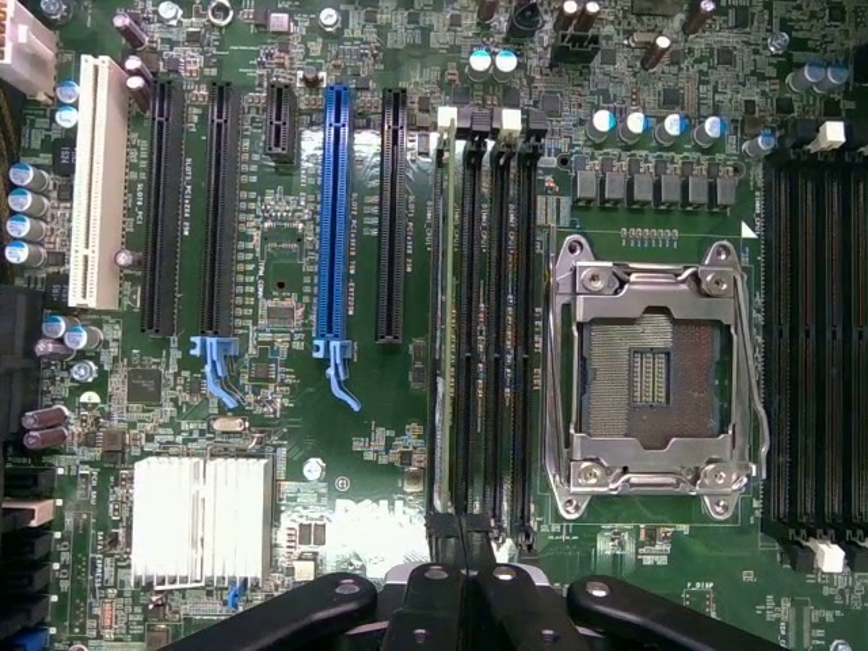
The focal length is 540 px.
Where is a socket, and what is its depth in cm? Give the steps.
Pixel: (659, 373)
Opposite edges: (655, 493), (661, 264)
Apparent size = √((661 − 655)² + (493 − 264)²) = 229 px
Actual size ≈ 8.3 cm
Distance = focal length × actual size / apparent size = 540 × 8.3 / 229 = 19.6 cm
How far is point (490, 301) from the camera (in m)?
0.194
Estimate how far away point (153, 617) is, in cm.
18.7
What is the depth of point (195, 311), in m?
0.191
